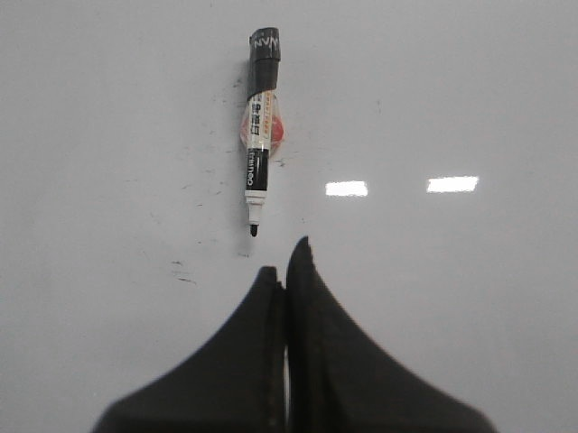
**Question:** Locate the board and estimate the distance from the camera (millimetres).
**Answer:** [470, 298], 301mm

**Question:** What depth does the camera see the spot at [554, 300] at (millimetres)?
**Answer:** 300

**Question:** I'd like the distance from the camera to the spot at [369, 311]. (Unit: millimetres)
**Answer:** 303

